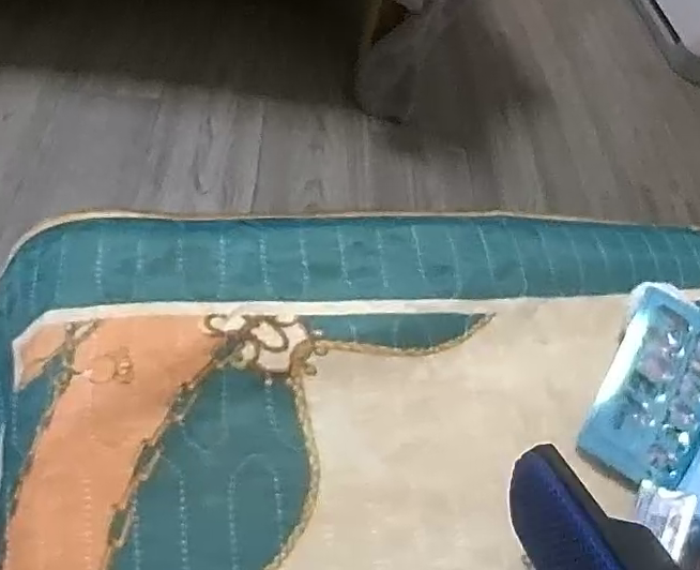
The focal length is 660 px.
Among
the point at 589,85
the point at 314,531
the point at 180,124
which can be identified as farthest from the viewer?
the point at 589,85

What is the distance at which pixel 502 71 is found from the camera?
2.880 ft

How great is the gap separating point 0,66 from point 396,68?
473mm

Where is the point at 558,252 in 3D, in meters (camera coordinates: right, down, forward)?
(0.114, -0.017, 0.346)

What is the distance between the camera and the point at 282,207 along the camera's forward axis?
2.121 feet

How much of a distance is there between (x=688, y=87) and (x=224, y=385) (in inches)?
41.58

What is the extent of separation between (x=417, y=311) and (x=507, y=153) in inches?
20.45

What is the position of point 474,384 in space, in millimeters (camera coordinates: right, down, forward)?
(59, 46, 302)

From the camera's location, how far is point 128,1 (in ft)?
2.604

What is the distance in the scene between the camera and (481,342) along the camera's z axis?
1.028 ft

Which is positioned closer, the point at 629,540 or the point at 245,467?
the point at 629,540

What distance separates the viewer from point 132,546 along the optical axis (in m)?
0.224

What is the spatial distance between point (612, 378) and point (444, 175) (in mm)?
452

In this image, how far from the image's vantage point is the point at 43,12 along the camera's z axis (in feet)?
2.460

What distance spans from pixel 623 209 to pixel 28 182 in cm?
68.3

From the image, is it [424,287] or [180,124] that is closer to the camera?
[424,287]

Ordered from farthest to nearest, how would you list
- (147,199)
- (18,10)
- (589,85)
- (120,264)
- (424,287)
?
(589,85), (18,10), (147,199), (424,287), (120,264)

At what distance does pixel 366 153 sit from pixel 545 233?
15.50 inches

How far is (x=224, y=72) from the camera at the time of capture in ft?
2.444

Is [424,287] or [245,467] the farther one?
[424,287]

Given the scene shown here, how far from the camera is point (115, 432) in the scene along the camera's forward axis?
244 mm

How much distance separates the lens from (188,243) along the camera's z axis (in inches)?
11.73

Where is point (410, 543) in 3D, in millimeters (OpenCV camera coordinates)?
(27, 105, 255)
